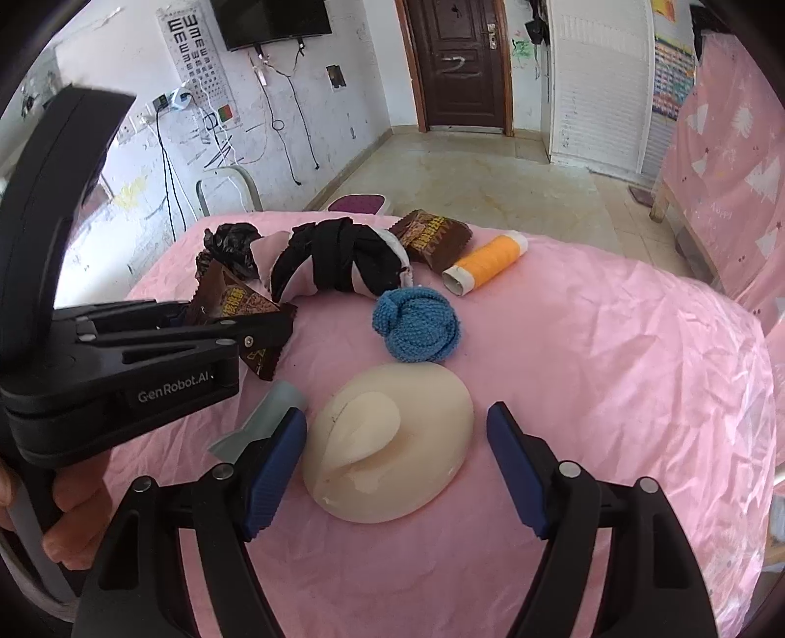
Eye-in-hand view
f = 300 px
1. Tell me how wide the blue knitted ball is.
3.8 cm
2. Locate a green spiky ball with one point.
not in this picture
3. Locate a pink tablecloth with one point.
x=614, y=368
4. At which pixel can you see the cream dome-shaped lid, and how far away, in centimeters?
x=393, y=437, 10.1 cm
